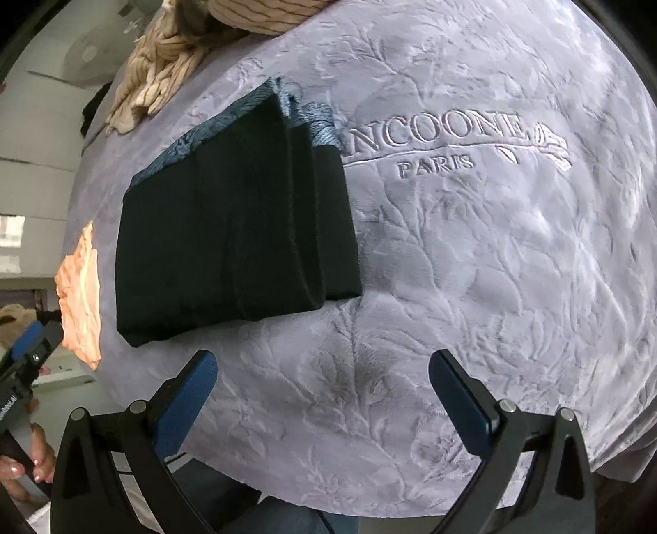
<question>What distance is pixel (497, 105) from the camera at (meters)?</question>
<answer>About 0.136 m.</answer>
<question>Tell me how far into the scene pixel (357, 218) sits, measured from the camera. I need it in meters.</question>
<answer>About 0.184 m.</answer>
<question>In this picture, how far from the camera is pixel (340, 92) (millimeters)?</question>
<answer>About 196 mm.</answer>
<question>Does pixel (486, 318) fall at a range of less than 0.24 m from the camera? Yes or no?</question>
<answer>Yes.</answer>
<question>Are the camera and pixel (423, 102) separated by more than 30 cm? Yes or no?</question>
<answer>No.</answer>
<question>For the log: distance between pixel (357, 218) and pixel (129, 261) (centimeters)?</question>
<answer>About 26.9 cm.</answer>
